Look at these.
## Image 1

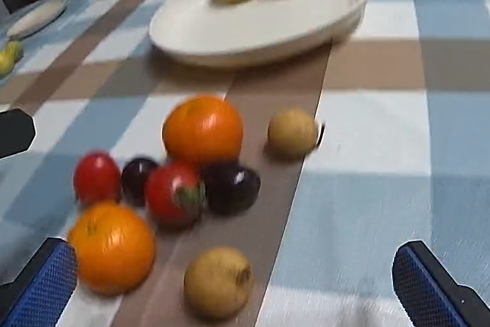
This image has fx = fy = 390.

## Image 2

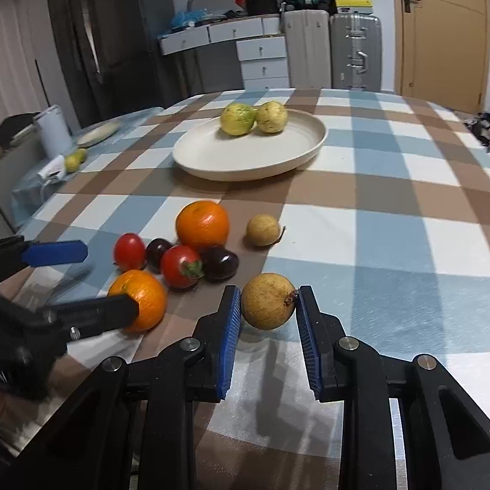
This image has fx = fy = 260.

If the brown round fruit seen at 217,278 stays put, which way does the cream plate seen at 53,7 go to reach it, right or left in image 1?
Right
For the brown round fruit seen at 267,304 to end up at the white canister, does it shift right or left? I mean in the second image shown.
Left
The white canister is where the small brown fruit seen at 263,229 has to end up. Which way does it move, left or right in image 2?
Left
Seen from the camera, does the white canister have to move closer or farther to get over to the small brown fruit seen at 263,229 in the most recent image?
Closer
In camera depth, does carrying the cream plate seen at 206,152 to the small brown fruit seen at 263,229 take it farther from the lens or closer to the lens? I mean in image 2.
Closer
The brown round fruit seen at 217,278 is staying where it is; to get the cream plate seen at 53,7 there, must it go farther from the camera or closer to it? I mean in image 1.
Closer
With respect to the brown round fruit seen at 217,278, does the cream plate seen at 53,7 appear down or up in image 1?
Up
